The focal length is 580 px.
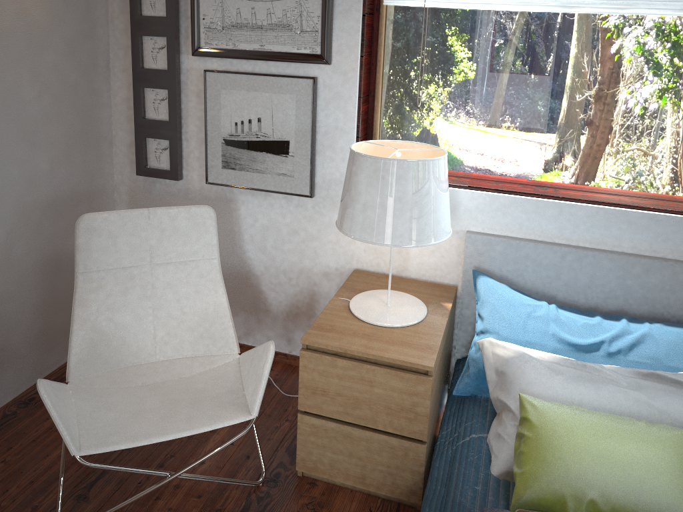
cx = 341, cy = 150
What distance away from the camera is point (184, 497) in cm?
187

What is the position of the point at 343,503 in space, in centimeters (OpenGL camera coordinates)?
(1, -113, -187)

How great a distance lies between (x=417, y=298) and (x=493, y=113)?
2.56 feet

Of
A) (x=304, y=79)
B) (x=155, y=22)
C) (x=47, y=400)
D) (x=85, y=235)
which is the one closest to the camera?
(x=47, y=400)

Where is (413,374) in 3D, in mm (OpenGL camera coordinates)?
(217, -679, -1763)

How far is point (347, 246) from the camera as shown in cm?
245

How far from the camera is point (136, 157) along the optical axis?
265cm

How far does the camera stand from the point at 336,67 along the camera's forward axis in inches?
91.6

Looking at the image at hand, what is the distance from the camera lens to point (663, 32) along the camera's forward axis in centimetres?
208

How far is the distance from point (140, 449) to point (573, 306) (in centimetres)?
166

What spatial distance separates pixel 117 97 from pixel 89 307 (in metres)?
1.01

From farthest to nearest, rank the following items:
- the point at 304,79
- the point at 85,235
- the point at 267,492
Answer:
the point at 304,79
the point at 85,235
the point at 267,492

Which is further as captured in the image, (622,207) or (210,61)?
(210,61)

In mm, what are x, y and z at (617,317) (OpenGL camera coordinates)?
(967, -585, -2035)

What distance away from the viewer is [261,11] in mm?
2346

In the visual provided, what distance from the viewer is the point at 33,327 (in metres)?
2.37

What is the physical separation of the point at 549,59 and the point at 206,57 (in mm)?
1400

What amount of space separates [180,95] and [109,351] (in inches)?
42.4

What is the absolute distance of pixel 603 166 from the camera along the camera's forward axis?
7.28 ft

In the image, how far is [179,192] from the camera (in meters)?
2.66

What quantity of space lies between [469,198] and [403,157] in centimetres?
33

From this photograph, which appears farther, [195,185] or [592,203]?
[195,185]

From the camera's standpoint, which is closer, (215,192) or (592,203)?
(592,203)
